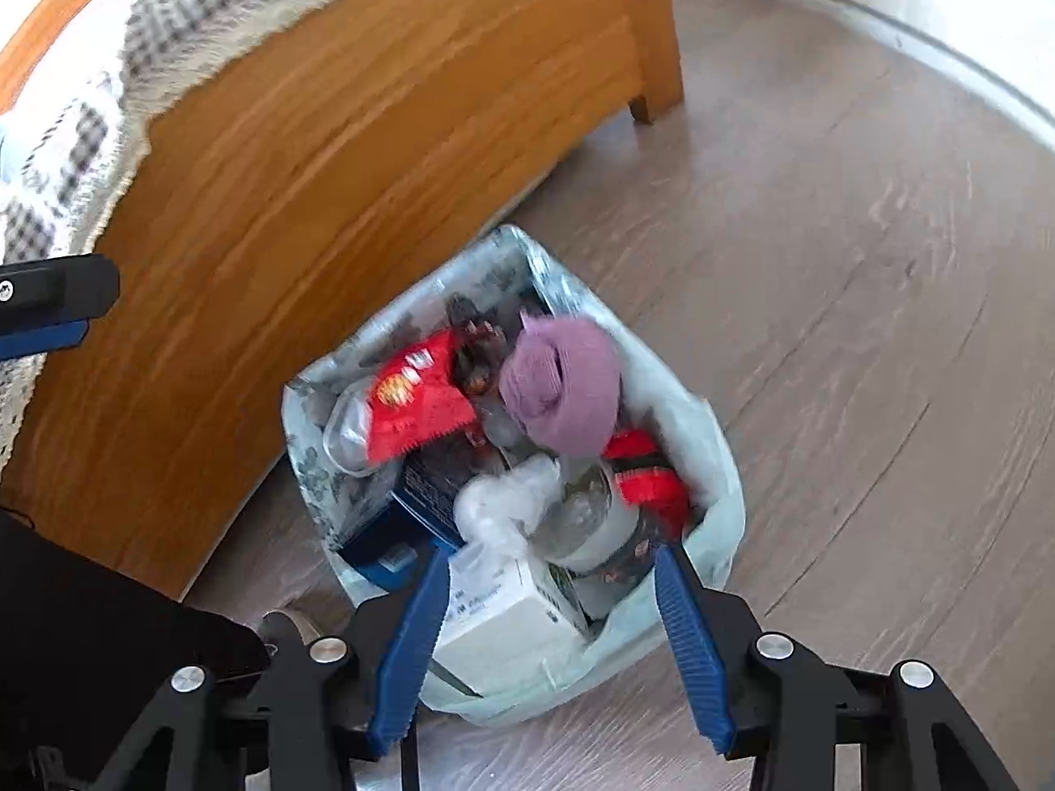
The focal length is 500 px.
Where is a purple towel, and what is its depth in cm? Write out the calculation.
Position in the image: (559, 384)
Opposite edges: (555, 451), (564, 317)
Apparent size = sqrt((564 - 555)^2 + (451 - 317)^2) = 134 px
Actual size: about 7.2 cm
Distance = focal length * actual size / apparent size = 500 * 7.2 / 134 = 26.9 cm
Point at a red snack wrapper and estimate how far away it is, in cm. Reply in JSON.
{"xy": [416, 406], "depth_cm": 28.4}
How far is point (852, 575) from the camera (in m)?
0.367
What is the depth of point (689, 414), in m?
0.234
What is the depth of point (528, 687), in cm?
24.1
